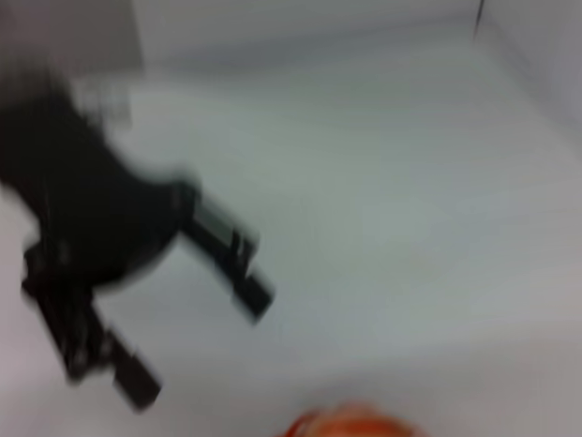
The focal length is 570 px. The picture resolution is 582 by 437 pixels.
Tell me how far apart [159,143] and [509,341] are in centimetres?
36.7

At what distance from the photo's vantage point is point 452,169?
1.718 ft

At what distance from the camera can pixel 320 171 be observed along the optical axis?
530mm

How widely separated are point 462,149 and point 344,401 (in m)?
0.28

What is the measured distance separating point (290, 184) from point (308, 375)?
0.633 ft

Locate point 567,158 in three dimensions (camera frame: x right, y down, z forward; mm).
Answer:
(255, -55, 527)

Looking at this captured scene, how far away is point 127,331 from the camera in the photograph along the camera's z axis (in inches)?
16.25

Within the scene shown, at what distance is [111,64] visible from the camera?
76.2 centimetres

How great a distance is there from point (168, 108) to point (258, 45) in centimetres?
14.2

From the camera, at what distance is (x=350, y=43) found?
68.9cm

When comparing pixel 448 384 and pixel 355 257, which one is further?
pixel 355 257

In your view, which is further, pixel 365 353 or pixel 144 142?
pixel 144 142

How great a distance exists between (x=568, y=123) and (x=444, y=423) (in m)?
0.35

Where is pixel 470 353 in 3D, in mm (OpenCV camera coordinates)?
(123, 92, 390)

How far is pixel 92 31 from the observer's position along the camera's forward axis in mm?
757

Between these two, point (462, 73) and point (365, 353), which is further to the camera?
point (462, 73)

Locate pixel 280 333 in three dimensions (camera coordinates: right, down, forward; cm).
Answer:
(-0.7, 8.2, 40.6)

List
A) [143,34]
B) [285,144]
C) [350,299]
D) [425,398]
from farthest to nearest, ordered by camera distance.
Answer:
[143,34] → [285,144] → [350,299] → [425,398]

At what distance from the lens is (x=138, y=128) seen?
0.59 metres

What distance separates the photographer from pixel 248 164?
54.0 centimetres

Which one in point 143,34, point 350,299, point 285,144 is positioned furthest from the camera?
point 143,34

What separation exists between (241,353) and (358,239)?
138 millimetres

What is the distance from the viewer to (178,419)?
0.36m
